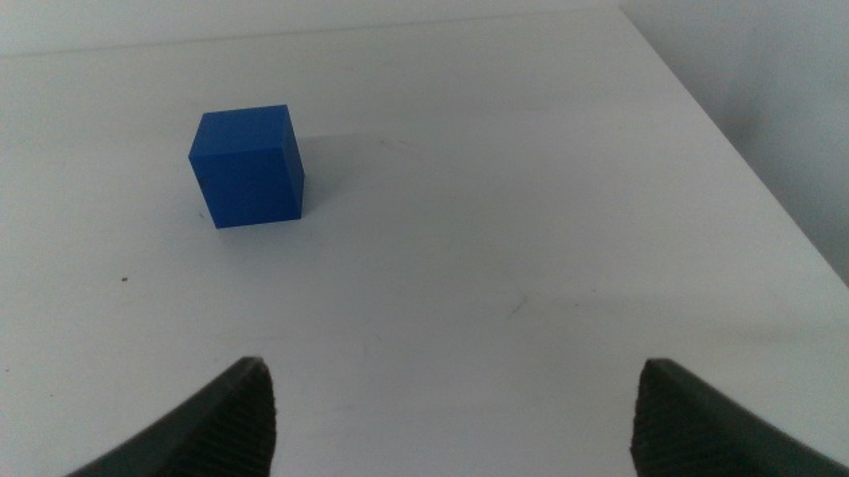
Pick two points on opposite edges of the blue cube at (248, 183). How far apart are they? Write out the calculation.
True size ≈ 7.2 cm
Edge pixels: (239, 109), (253, 224)
Size in pixels = √((253 − 239)² + (224 − 109)²) = 116 px
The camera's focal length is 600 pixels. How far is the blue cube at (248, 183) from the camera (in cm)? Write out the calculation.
Depth = focal length × true size / size in pixels = 600 × 7.2 / 116 = 37.2 cm
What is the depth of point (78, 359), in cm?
29.4
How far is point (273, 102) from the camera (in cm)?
48.7
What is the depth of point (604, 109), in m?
0.449
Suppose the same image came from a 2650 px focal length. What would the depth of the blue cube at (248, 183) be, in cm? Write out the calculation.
Depth = focal length × true size / size in pixels = 2650 × 7.2 / 116 = 164.5 cm
